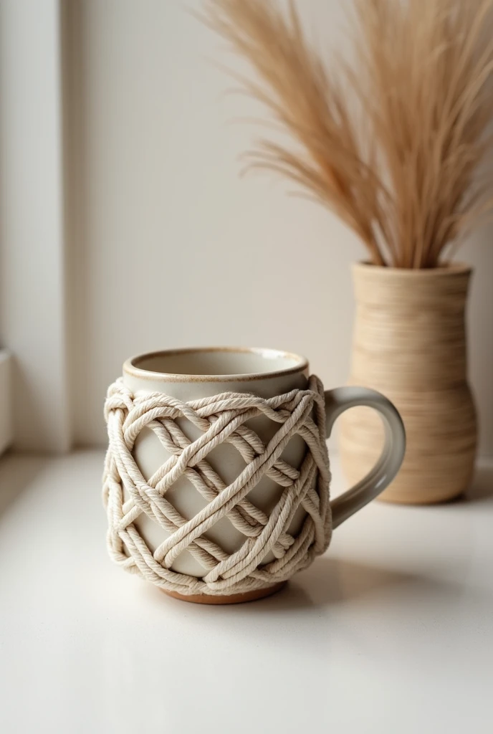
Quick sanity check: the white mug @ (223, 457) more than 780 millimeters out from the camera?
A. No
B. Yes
A.
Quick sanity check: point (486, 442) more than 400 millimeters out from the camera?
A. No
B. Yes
B.
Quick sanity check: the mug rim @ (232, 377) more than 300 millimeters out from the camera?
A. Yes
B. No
A.
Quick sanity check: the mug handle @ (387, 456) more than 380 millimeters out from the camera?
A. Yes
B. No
A.
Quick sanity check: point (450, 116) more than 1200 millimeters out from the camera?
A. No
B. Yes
A.
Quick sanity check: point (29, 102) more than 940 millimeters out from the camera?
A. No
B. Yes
A.
